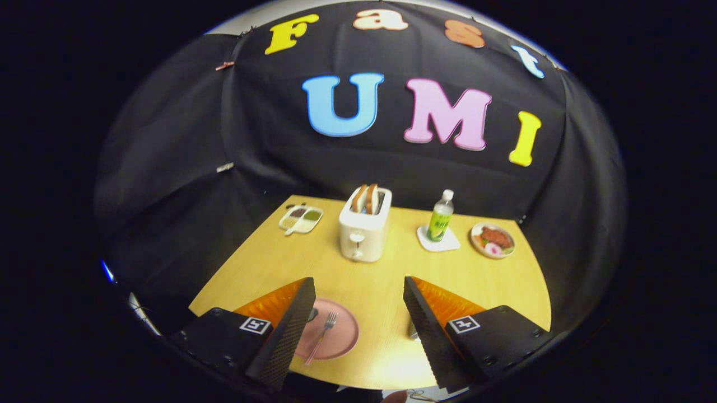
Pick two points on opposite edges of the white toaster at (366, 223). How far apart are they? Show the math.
Actual size: about 12.6 cm
Edge pixels: (339, 220), (387, 226)
Apparent size = sqrt((387 - 339)^2 + (226 - 220)^2) = 48 px
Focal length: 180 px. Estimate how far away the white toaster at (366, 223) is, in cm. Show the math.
Depth = focal length * actual size / apparent size = 180 * 12.6 / 48 = 47.2 cm
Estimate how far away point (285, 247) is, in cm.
59.4
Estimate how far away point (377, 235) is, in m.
0.474
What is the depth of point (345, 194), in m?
0.856
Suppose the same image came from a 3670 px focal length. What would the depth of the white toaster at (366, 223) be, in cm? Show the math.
Depth = focal length * actual size / apparent size = 3670 * 12.6 / 48 = 963.4 cm
